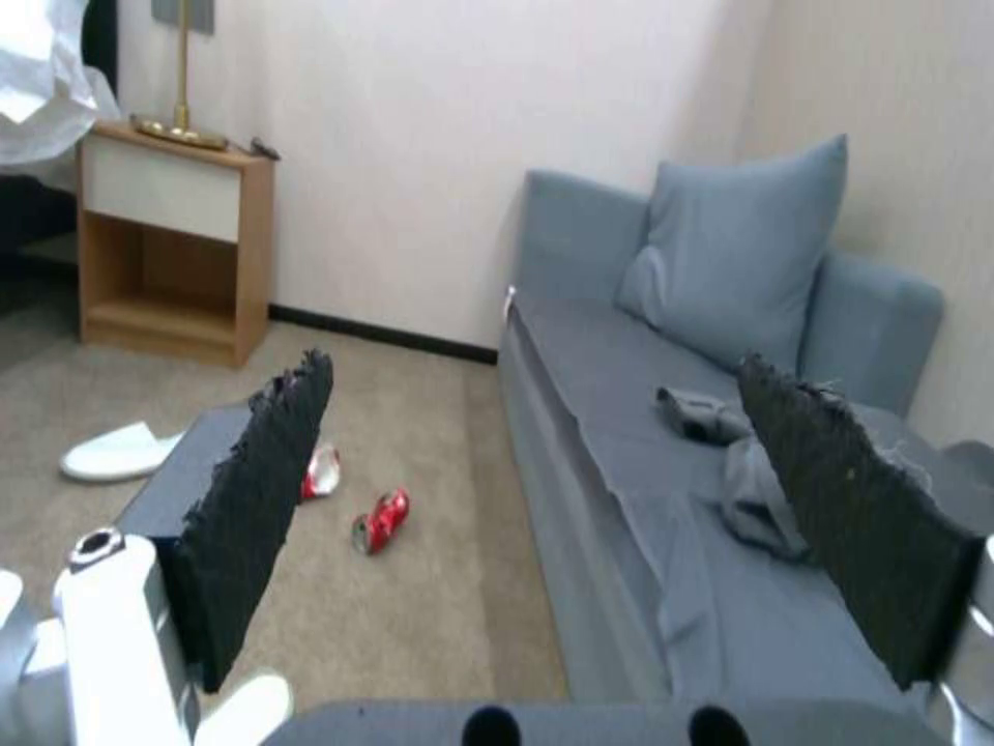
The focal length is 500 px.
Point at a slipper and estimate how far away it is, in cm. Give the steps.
Pixel: (129, 452)
Endpoints: (114, 431), (131, 478)
Span in the image = sqrt((131 - 114)^2 + (478 - 431)^2) = 50 px
Actual span: about 9.1 cm
Depth = focal length * actual span / span in the image = 500 * 9.1 / 50 = 91.0 cm
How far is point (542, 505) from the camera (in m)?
1.014
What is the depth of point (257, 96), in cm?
156.6
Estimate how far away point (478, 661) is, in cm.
81.4
